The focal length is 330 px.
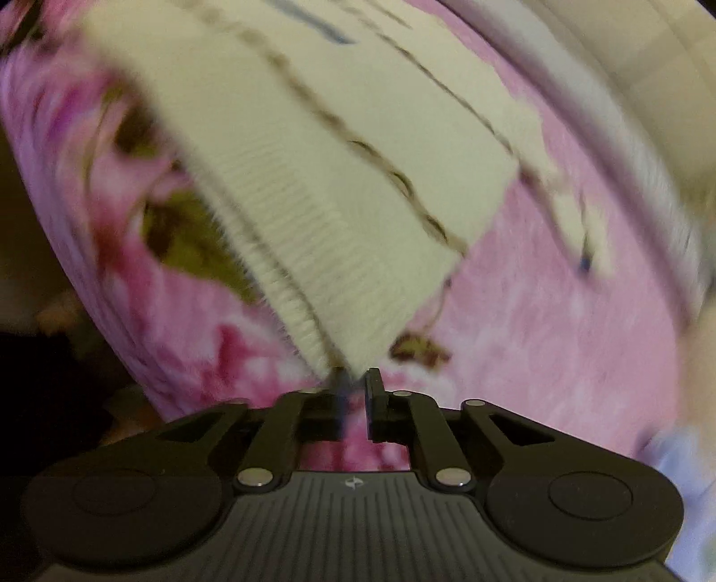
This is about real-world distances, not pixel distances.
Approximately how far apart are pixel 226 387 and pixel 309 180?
0.124 meters

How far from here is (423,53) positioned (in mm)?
361

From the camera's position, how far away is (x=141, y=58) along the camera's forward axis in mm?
158

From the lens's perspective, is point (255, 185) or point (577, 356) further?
point (577, 356)

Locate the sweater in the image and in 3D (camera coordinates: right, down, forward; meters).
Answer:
[336,201], at (-0.012, -0.061, 0.191)

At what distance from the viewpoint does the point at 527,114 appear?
1.620 ft

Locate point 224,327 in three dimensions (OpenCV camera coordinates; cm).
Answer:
(-6.3, 1.1, 15.1)

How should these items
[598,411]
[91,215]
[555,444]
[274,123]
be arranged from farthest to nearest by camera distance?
[598,411] > [274,123] > [91,215] > [555,444]

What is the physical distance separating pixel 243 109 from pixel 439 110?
0.697 feet

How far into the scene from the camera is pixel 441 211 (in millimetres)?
236

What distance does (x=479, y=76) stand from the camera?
1.470 ft

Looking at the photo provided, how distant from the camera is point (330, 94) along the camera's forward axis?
0.222 metres

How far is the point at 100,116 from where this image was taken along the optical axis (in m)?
0.144

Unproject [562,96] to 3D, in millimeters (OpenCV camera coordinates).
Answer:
(527, -532, 609)

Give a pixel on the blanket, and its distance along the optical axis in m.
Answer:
(537, 336), 0.257 m

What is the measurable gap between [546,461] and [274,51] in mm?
311

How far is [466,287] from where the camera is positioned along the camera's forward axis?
231 millimetres

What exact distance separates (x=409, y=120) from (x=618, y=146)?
767mm

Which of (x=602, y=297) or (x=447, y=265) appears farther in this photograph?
(x=602, y=297)
